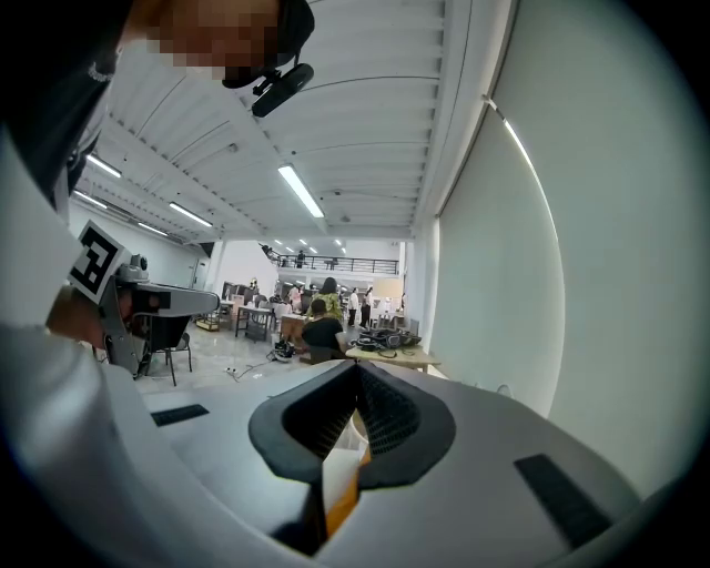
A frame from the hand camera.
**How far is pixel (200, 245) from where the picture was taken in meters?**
3.98 metres

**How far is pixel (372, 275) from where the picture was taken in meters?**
4.60 metres

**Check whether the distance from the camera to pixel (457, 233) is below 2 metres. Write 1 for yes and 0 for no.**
1

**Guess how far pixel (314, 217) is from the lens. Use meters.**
3.10 metres

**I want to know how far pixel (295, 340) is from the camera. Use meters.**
3.24 metres

